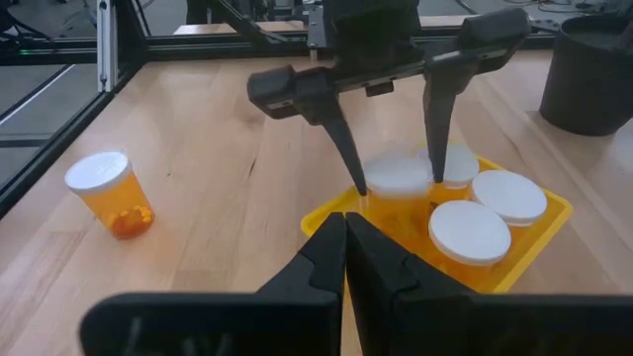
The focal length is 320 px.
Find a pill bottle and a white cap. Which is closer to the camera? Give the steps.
Pill bottle: pixel (102, 181), depth ≈ 24.1 cm
White cap: pixel (469, 231), depth ≈ 19.2 cm
Comparison: 19.2 < 24.1
Closer: white cap
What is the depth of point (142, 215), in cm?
28.2
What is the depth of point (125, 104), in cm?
46.1
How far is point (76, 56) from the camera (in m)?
0.568
